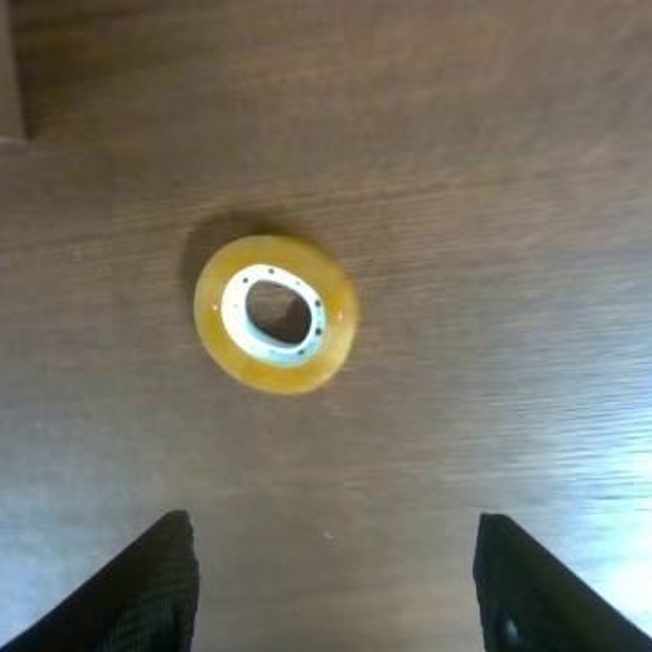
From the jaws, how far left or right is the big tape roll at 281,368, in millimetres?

21 mm to the left or so.

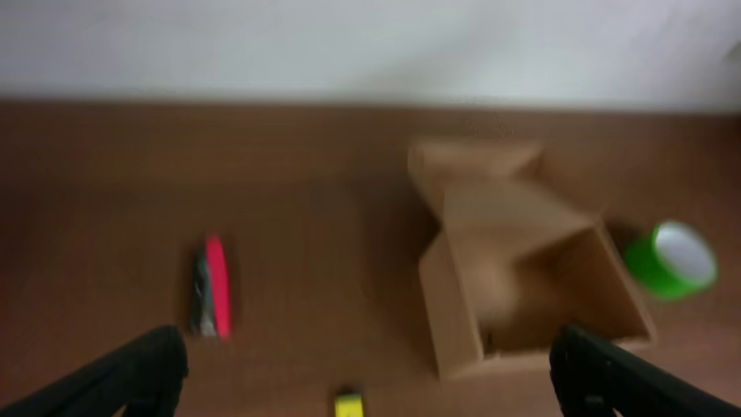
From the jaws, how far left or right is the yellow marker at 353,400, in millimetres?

16 mm to the left or so.

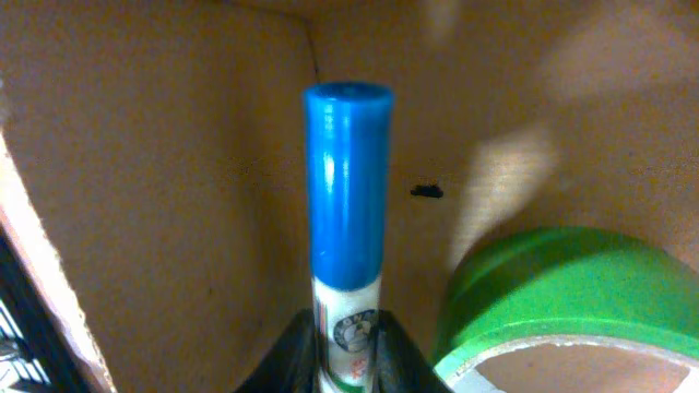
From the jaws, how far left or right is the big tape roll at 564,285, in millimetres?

58 mm to the right or so.

